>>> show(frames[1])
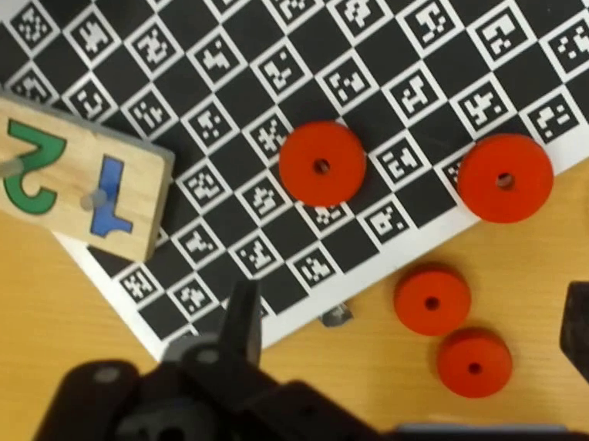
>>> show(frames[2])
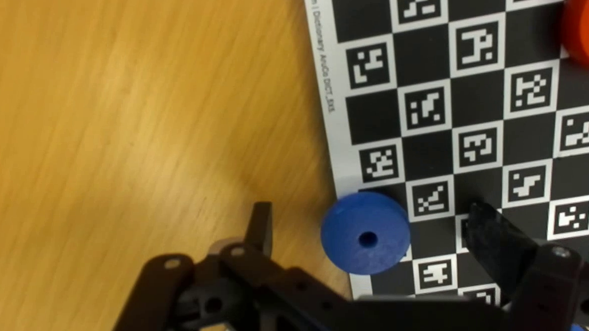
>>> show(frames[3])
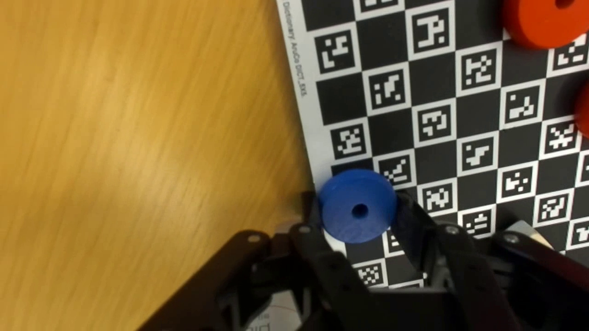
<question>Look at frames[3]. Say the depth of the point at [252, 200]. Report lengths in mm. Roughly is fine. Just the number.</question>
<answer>169</answer>
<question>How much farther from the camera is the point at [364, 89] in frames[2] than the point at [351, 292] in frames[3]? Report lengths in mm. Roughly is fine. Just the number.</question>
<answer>54</answer>
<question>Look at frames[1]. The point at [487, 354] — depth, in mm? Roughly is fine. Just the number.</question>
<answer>278</answer>
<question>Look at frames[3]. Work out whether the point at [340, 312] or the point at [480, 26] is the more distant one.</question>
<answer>point at [480, 26]</answer>
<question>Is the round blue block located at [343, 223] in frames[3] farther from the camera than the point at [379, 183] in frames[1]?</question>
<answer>Nope.</answer>
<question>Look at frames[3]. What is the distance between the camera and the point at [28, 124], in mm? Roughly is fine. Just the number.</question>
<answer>143</answer>
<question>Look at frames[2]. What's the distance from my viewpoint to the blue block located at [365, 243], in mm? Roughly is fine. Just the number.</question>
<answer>157</answer>
